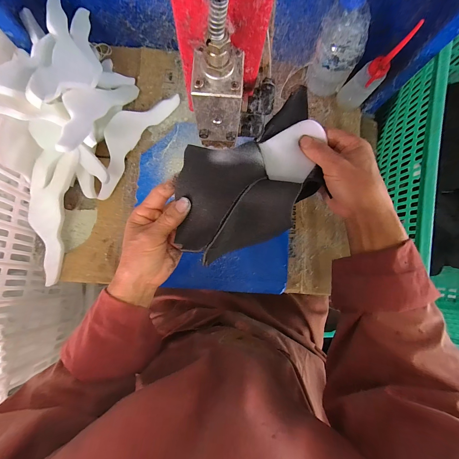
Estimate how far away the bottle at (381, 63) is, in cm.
42.9
